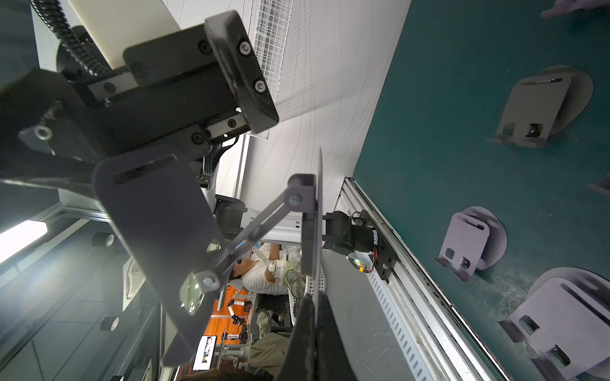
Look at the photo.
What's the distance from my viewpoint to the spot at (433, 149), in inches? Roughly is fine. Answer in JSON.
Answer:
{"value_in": 17}
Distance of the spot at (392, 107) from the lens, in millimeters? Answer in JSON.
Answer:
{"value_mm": 600}
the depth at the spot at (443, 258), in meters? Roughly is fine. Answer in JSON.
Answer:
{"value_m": 0.34}
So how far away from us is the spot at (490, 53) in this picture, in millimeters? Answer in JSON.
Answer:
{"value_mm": 353}
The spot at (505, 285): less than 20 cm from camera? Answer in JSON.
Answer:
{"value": false}
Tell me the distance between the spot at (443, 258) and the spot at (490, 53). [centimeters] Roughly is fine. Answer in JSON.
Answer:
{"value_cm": 32}
